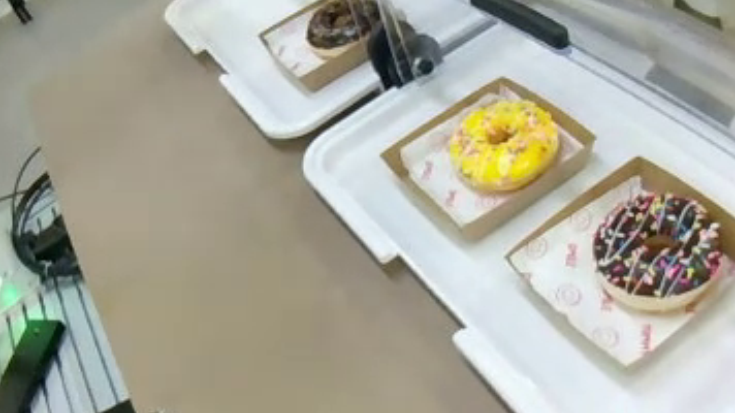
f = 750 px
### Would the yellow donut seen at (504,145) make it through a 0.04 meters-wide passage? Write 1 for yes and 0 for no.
0

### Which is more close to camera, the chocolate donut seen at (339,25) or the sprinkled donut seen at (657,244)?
The sprinkled donut.

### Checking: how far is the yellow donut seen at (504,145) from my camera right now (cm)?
61.4 centimeters.

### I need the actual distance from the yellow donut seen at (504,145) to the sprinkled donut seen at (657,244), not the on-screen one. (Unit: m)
0.169 meters.

